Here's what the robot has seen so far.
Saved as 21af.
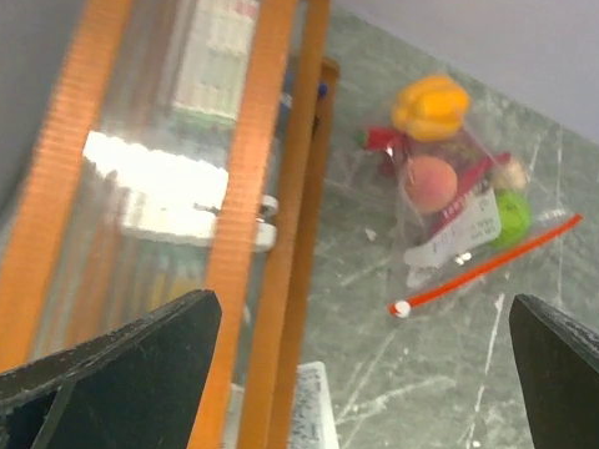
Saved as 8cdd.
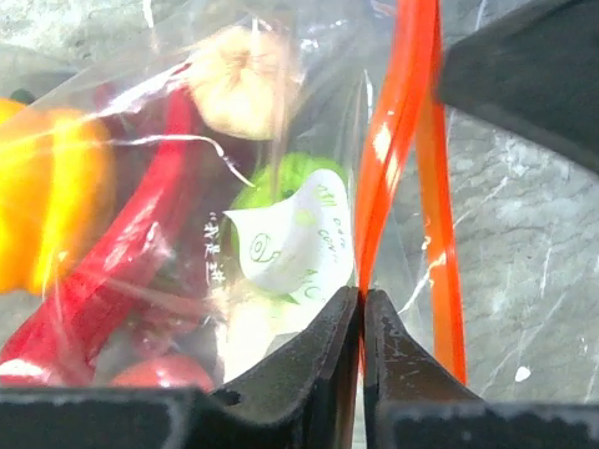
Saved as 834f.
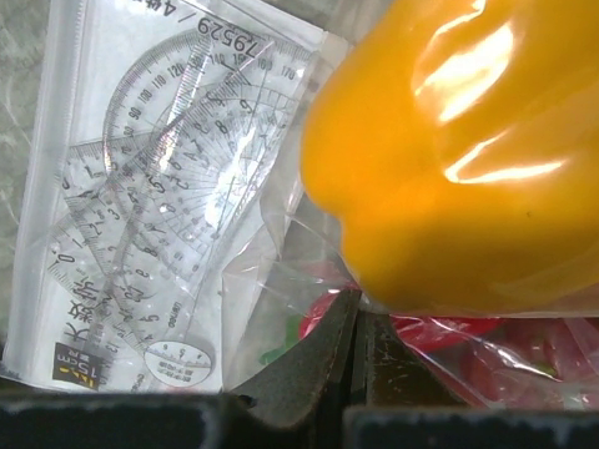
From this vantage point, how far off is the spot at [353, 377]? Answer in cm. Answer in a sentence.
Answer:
The estimated depth of the spot at [353, 377] from the camera is 8.9 centimetres.
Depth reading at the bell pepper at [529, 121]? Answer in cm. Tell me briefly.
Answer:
The bell pepper at [529, 121] sits 8.5 centimetres from the camera.
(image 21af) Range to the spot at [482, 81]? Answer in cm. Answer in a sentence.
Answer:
In camera coordinates, the spot at [482, 81] has a depth of 71.3 centimetres.
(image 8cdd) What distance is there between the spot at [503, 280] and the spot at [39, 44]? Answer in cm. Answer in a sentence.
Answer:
A string stretched from the spot at [503, 280] to the spot at [39, 44] would measure 27.8 centimetres.
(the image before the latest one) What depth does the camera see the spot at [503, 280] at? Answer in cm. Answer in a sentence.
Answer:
The z-distance from the camera to the spot at [503, 280] is 30.5 centimetres.
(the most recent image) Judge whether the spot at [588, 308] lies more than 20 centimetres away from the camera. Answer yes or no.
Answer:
No
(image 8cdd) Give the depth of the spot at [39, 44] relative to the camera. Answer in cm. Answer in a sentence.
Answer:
The spot at [39, 44] lies at roughly 29.4 centimetres from the camera.
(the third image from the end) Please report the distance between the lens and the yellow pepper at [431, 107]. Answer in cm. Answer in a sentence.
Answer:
The camera is separated from the yellow pepper at [431, 107] by 58.6 centimetres.
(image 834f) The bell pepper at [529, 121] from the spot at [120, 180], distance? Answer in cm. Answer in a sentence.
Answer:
distance from the bell pepper at [529, 121] to the spot at [120, 180] is roughly 13.4 centimetres
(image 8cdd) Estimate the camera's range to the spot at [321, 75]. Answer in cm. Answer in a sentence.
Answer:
The z-distance from the camera to the spot at [321, 75] is 29.2 centimetres.
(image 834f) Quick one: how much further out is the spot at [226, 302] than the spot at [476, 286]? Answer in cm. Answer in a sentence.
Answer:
Subtracting the depth of the spot at [476, 286] from that of the spot at [226, 302] gives 9.6 centimetres.
